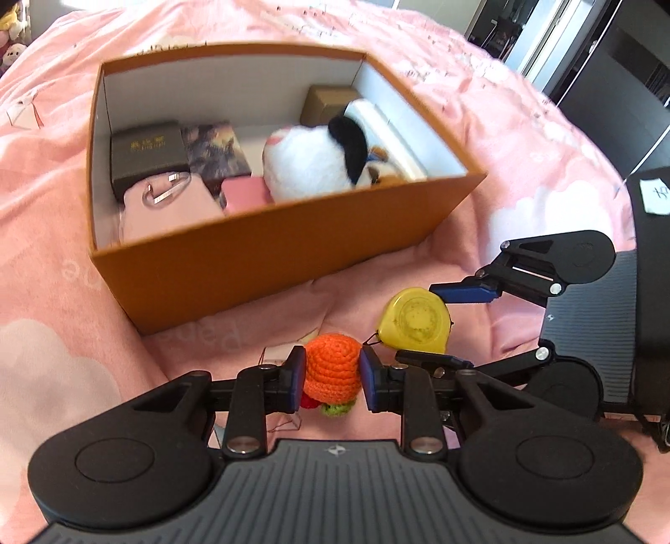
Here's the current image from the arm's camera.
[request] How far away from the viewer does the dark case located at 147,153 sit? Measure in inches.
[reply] 8.8 inches
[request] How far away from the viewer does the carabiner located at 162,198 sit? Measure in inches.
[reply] 8.2 inches
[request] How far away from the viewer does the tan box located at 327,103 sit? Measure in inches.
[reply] 12.0 inches
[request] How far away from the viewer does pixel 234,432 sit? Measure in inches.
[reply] 2.5 inches
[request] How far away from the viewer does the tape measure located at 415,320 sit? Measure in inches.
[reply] 8.4 inches
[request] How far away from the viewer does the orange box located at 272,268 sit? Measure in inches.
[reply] 8.1 inches
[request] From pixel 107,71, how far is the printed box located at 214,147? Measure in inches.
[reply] 5.4 inches
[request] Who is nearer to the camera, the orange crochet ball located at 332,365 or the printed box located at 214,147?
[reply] the orange crochet ball
